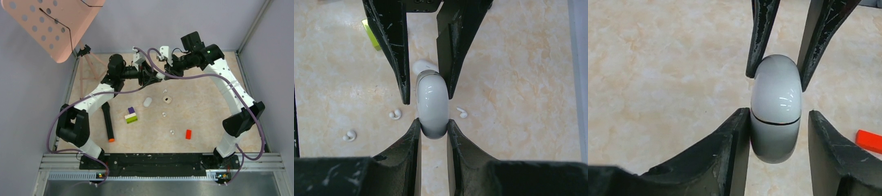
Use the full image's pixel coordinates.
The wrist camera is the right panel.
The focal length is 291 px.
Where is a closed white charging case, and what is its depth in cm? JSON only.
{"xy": [776, 107], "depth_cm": 12.1}
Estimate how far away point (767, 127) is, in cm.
12.1
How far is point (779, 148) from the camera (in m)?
0.125
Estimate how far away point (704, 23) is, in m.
0.606
